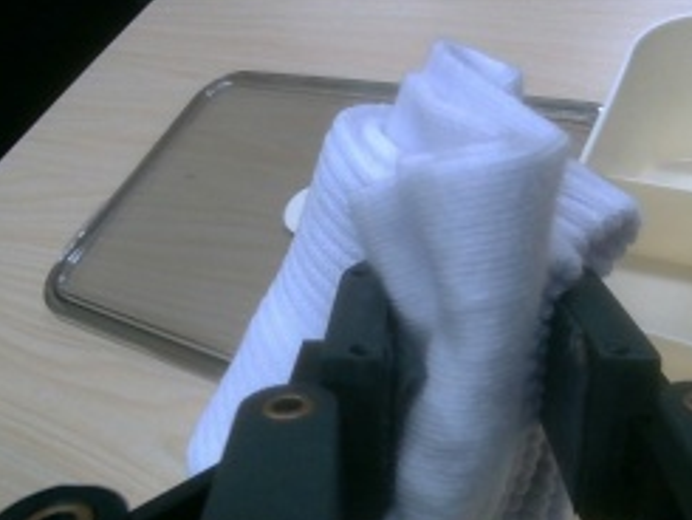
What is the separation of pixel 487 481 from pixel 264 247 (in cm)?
26.6

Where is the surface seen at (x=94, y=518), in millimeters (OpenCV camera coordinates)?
(-23, 24, 59)

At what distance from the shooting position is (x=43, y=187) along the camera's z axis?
445mm

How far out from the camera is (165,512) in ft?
0.21

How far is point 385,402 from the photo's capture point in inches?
2.95

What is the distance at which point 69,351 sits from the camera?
345 mm

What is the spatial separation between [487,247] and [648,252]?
209 millimetres

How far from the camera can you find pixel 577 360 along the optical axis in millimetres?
75

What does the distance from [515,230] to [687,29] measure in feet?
0.67

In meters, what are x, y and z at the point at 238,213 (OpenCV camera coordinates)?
(-0.060, -0.027, 0.362)

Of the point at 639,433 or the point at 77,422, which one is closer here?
the point at 639,433

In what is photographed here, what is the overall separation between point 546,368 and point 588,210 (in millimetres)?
26

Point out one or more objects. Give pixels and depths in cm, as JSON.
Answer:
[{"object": "metal tray", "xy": [179, 230], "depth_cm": 37.1}, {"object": "folded white cloth", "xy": [475, 224], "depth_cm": 7.4}]

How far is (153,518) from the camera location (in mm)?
64

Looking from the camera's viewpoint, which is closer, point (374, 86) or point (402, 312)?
point (402, 312)

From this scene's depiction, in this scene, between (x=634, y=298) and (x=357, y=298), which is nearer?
(x=357, y=298)

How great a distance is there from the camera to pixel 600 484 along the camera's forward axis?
0.238 feet

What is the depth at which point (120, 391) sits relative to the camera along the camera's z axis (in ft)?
1.04
